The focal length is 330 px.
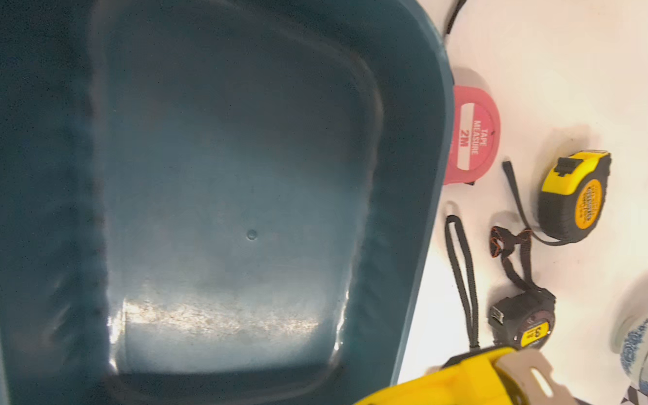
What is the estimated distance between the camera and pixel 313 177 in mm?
221

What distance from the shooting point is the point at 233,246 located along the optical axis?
0.217 metres

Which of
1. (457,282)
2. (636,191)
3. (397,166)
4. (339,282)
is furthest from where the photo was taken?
(636,191)

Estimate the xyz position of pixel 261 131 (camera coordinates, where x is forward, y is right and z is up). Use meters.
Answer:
(0.210, -0.033, 0.036)

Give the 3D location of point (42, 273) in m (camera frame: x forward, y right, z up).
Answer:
(0.160, -0.109, -0.029)

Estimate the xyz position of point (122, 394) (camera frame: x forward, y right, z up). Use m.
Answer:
(0.208, -0.113, -0.105)

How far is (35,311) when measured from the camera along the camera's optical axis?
0.154 m

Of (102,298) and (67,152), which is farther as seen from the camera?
(102,298)

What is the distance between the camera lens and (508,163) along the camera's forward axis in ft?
0.852

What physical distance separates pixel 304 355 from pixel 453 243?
14.9 cm

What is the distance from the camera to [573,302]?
34.4 centimetres

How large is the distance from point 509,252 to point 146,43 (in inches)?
11.03

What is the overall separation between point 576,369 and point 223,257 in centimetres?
49.5

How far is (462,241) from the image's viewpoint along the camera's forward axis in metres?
0.260

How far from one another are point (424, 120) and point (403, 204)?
0.046 metres

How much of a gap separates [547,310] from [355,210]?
217mm

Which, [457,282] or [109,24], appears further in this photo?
[457,282]

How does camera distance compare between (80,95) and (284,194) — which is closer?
(80,95)

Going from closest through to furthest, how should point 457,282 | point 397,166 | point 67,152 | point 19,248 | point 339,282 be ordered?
point 19,248, point 67,152, point 397,166, point 339,282, point 457,282

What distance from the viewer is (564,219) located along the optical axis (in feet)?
0.812

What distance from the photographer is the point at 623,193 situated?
329 mm

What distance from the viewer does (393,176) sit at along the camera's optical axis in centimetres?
20.3

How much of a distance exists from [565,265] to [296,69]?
341 millimetres
